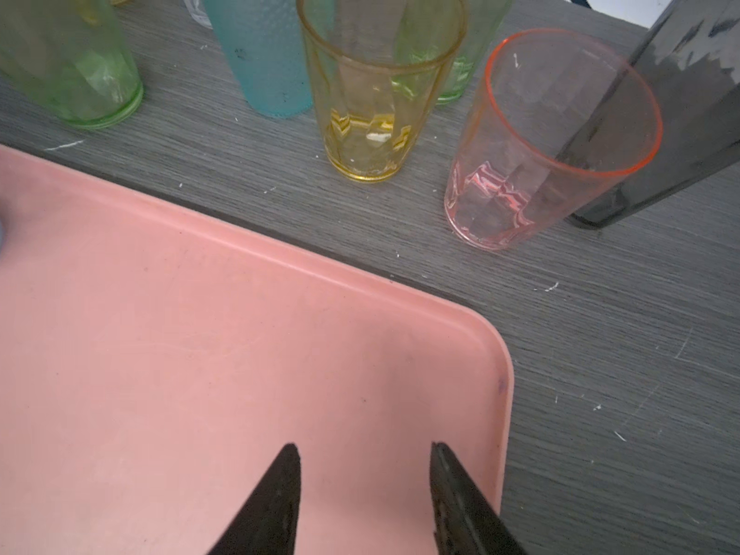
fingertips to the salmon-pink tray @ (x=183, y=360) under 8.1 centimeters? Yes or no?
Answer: No
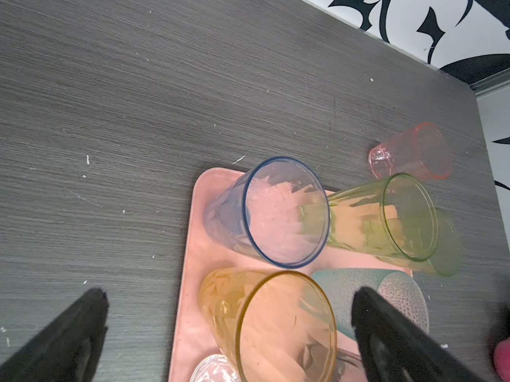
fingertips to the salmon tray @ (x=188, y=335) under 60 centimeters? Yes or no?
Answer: Yes
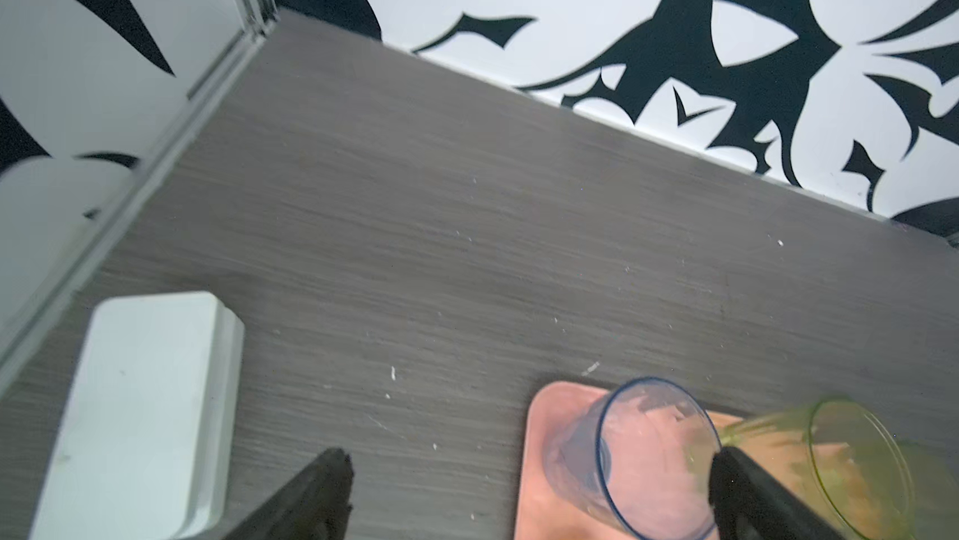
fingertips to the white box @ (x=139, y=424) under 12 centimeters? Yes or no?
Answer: No
